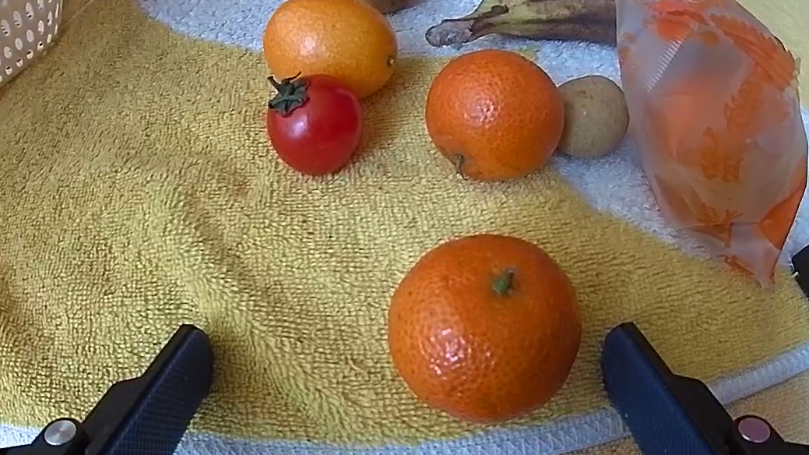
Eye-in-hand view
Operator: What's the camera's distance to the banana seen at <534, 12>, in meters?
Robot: approximately 0.170 meters
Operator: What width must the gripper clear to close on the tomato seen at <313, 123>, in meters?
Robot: approximately 0.027 meters
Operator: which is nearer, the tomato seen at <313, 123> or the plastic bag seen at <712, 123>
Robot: the plastic bag
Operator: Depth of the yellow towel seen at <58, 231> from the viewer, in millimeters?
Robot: approximately 125 millimeters
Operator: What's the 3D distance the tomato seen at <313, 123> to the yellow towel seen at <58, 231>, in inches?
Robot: approximately 3.6 inches
